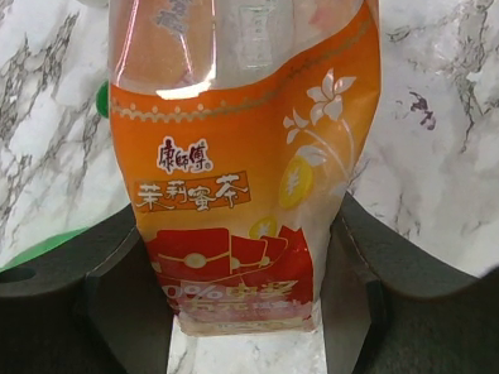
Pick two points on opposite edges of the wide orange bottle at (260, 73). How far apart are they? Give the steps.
Real span ≈ 5.2 cm
Edge pixels: (110, 73), (379, 73)
Apparent span = 379 − 110 = 269 px
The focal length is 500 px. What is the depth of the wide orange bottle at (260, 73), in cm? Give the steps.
Distance = focal length × real span ÷ apparent span = 500 × 5.2 ÷ 269 = 9.7 cm
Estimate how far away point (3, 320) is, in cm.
4.9
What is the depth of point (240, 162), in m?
0.091
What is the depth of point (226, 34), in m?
0.090
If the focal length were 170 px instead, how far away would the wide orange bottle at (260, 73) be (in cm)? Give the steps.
Distance = focal length × real span ÷ apparent span = 170 × 5.2 ÷ 269 = 3.3 cm
